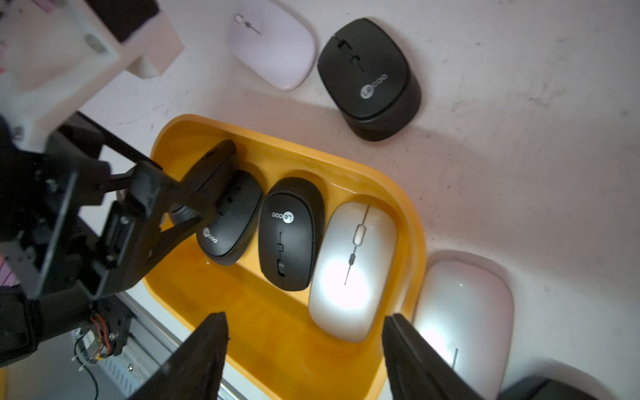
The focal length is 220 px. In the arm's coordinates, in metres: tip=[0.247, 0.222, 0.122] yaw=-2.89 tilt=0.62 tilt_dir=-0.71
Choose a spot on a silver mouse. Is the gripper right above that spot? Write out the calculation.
Silver mouse: at (349, 277)
Going straight down, the gripper lands at: (354, 273)
Error right in the picture: about -0.004 m
Error up in the picture: about -0.003 m
Picture right, in the arm's axes = (cos(yaw), sin(yaw)) = (cos(-2.89), sin(-2.89)) = (-0.969, -0.249)
Picture up, in the arm's axes = (-sin(yaw), cos(yaw)) = (0.249, -0.969)
Move = error right * picture right + error up * picture up = -0.004 * (-0.969, -0.249) + (-0.003) * (0.249, -0.969) = (0.003, 0.004) m
New position = tip + move = (0.247, 0.222) + (0.003, 0.004) = (0.250, 0.226) m
Length of the move = sqrt(0.003^2 + 0.004^2) = 0.005 m
Lined up (within 0.02 m)? 0.005 < 0.02, so yes
